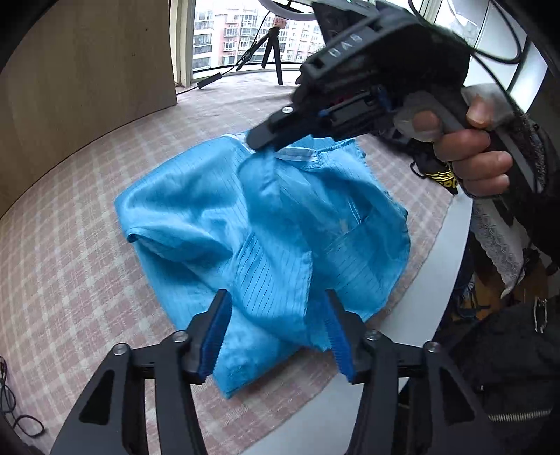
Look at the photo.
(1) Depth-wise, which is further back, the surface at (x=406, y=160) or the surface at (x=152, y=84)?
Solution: surface at (x=406, y=160)
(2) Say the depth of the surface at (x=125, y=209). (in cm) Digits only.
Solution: 16.1
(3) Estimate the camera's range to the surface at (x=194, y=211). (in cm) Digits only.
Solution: 19.4
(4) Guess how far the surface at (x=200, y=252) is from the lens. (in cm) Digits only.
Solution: 17.7
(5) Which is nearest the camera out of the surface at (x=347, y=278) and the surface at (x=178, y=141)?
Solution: surface at (x=347, y=278)
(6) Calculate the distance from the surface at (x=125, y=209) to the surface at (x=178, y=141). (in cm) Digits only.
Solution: 18.3
